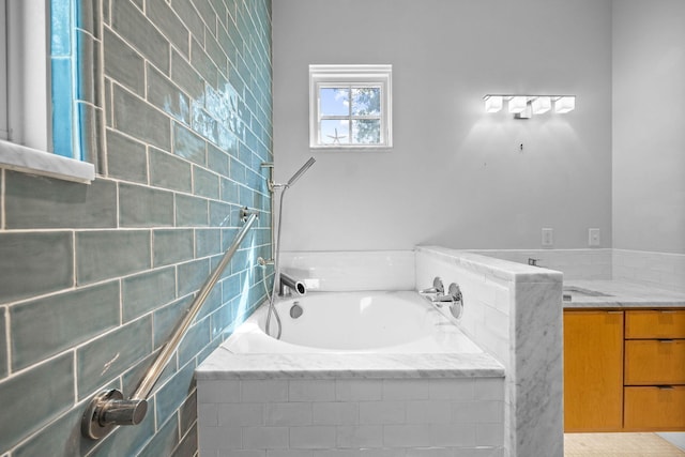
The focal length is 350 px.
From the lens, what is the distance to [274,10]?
245 centimetres

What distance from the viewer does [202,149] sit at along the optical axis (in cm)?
116

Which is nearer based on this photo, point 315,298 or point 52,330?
point 52,330

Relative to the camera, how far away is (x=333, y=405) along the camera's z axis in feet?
3.65

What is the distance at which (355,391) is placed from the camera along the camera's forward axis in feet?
3.66

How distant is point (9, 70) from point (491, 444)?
4.88ft

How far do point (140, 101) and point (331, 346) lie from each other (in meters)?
1.78

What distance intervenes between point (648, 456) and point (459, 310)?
1475mm

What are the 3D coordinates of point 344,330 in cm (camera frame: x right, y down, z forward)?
(1, 65, 222)

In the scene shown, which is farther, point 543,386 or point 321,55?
point 321,55

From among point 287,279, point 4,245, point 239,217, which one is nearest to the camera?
point 4,245

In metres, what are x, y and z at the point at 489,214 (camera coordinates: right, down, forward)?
(1.08, -0.10, 2.54)

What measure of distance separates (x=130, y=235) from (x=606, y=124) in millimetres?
3093

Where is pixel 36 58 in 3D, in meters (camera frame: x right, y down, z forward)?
(-0.49, -0.27, 0.56)

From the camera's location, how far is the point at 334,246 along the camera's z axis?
2494 millimetres

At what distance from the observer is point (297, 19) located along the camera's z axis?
96.3 inches

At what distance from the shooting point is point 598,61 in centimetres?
254

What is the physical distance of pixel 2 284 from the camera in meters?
0.45

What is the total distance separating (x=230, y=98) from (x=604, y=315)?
214cm

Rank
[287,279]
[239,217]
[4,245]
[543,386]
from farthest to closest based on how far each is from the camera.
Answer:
[287,279] > [239,217] > [543,386] > [4,245]

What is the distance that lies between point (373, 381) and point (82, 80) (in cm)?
106

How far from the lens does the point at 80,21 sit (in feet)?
2.05

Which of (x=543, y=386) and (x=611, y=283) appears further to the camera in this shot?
(x=611, y=283)
